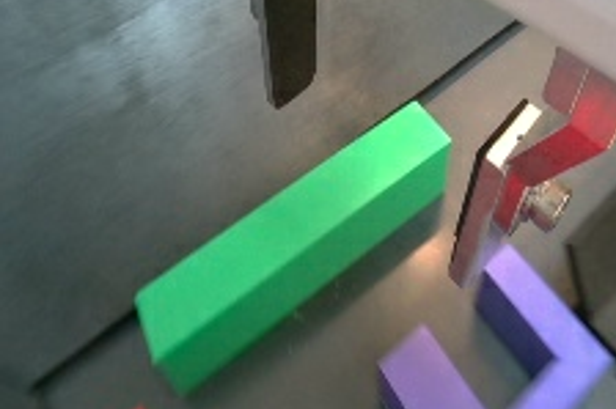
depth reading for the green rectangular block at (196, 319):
230 mm
